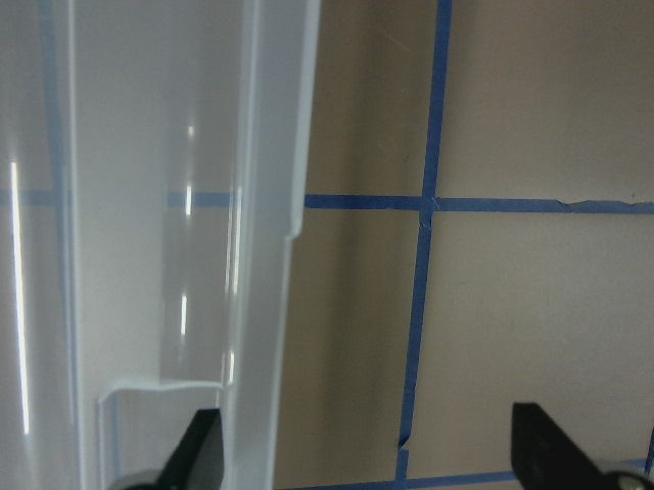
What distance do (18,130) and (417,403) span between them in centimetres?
34.1

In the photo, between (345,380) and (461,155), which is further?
(345,380)

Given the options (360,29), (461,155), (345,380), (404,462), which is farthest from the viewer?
(404,462)

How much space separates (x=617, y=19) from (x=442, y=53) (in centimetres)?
12.9

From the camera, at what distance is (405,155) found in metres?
0.331

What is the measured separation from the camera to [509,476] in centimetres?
41.4

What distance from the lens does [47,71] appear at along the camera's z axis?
0.285 meters

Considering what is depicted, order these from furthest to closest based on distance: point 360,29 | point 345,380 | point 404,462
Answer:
point 404,462
point 345,380
point 360,29

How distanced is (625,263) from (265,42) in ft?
1.058

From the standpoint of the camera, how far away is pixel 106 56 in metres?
0.288

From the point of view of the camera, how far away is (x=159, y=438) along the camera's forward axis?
356 mm

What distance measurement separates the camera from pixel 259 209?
0.325 meters

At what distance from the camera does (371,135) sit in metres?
0.324

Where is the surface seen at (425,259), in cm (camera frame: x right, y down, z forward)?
(7.1, 1.1, 35.2)

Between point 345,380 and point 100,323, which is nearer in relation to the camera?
point 100,323

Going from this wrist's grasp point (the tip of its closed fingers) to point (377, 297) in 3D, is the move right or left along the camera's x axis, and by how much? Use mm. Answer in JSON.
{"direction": "right", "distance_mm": 24}

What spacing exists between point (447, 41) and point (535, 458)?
27.1 cm

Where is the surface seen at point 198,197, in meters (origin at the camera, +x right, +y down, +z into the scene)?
(-0.087, -0.032, 0.317)

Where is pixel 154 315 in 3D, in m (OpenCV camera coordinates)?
(-0.122, 0.050, 0.332)

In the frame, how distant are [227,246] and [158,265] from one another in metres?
0.048

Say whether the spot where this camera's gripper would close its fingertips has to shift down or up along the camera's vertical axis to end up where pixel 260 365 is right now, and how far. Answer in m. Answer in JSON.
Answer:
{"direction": "down", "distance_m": 0.032}

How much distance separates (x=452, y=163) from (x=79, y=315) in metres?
0.279

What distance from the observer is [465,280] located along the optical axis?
0.361 metres

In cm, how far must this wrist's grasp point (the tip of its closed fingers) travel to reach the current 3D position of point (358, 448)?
24.8

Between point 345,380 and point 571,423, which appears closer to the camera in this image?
point 345,380

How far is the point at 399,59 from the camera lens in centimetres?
31.4

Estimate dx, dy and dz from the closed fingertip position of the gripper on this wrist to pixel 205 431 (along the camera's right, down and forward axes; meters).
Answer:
(-0.045, -0.007, -0.032)
